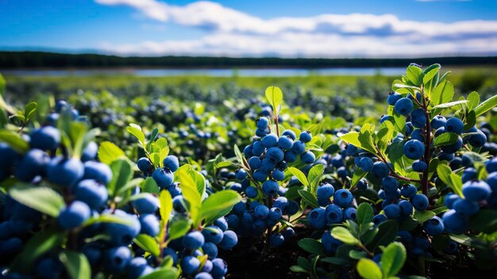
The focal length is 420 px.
Q: Guess the length of the green leaf at 190,190. Round it.
A: 0.03 m.
Q: Which object lies further away from the lens, the blueberry at 65,171 or the stem at 426,148?
A: The stem.
